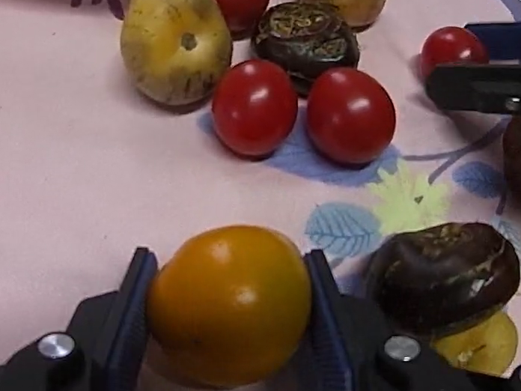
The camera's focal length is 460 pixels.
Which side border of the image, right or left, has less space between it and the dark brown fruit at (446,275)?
right

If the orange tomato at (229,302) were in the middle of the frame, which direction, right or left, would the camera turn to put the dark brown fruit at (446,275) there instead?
right

